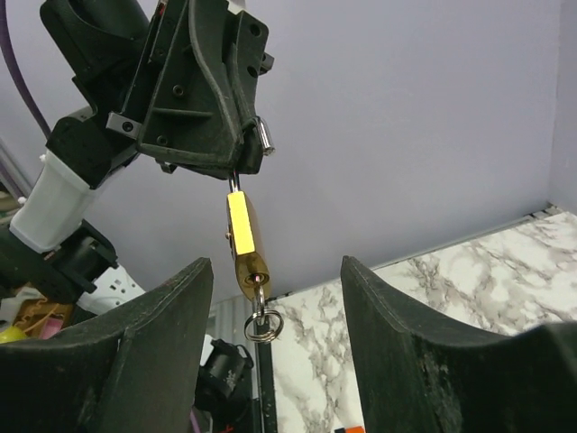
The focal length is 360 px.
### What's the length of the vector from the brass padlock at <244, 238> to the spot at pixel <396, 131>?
64.6 cm

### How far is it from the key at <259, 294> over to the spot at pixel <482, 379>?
9.9 cm

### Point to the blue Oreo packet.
not in view

